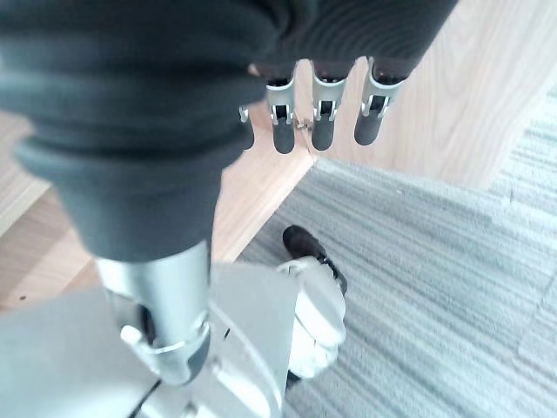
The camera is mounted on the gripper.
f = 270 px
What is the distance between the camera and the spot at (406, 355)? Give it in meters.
0.519 meters.

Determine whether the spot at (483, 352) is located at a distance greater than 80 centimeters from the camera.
No.

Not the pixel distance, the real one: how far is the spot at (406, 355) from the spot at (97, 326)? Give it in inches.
22.0 inches.

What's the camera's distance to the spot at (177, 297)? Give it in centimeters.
7.7 centimeters.

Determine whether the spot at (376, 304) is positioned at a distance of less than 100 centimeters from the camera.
Yes.

